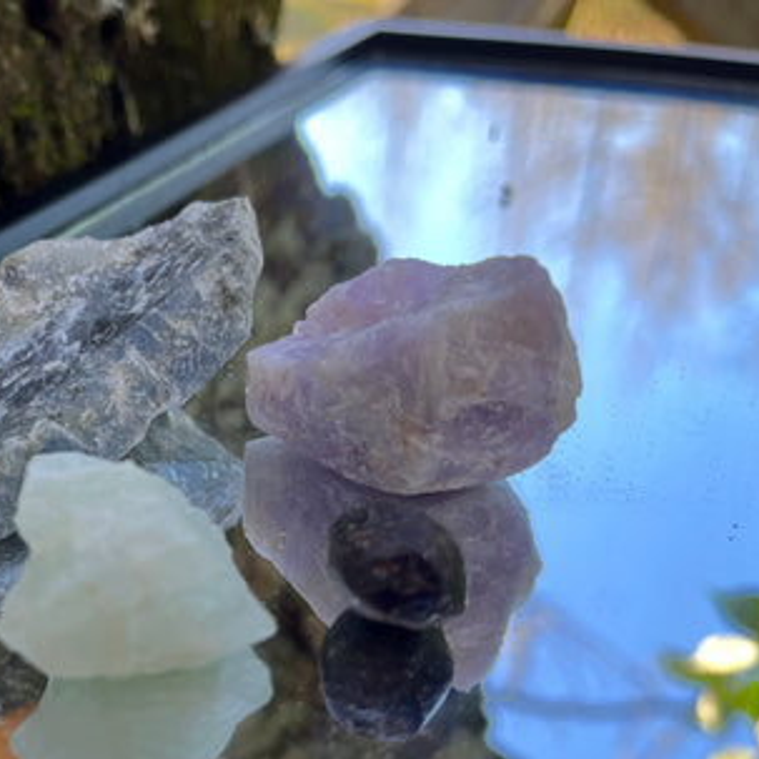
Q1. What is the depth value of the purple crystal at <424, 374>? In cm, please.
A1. 21.3

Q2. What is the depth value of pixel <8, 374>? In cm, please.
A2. 23.4

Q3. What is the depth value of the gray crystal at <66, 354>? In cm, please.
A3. 23.5

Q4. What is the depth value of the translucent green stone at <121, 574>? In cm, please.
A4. 19.4

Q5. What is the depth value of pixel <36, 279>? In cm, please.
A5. 24.8

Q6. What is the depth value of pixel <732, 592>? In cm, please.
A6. 21.4

